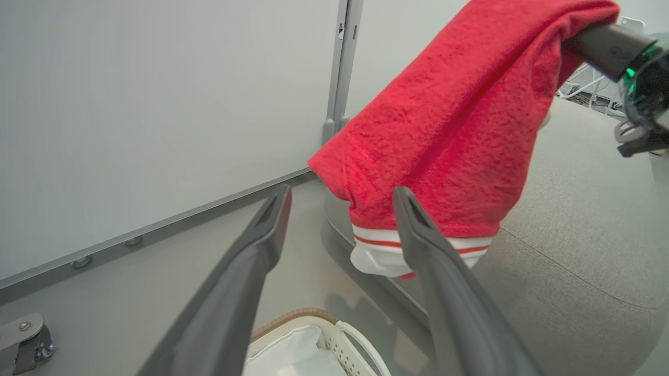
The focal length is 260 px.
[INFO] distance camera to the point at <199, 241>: 642 mm
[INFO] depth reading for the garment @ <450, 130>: 157 mm
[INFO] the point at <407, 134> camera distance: 159 mm
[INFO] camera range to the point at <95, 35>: 355 mm
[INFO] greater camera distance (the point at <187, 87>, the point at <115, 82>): the point at <187, 87>
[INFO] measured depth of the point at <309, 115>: 732 mm
